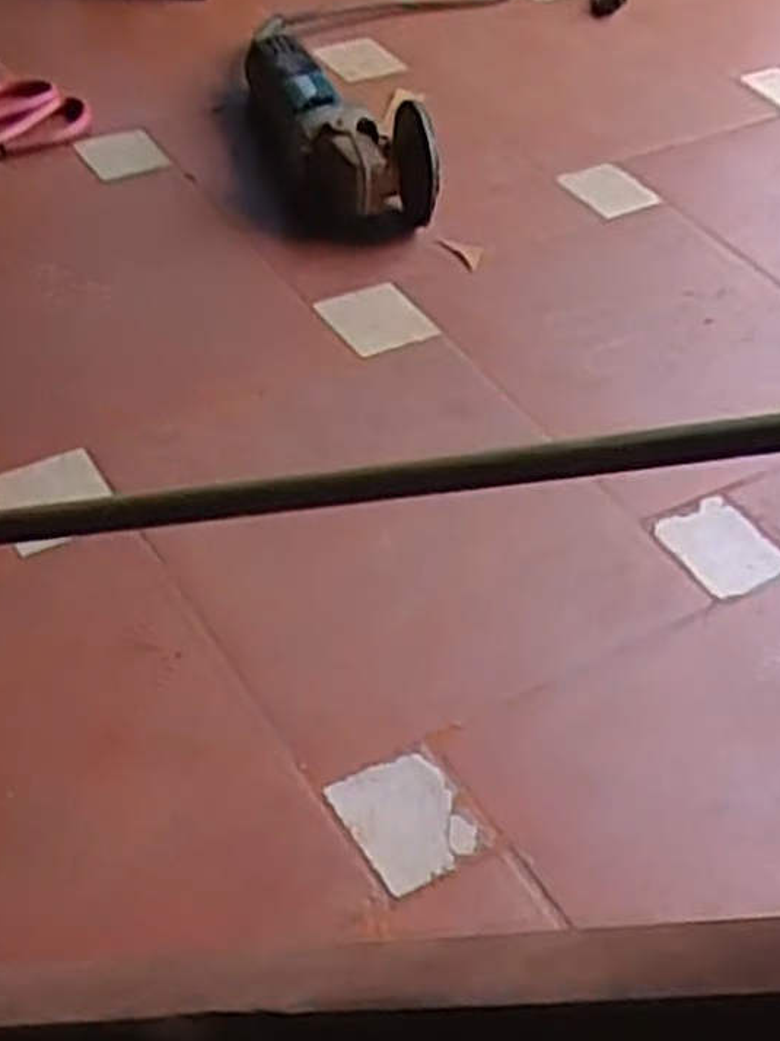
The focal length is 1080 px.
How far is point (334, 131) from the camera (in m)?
0.86
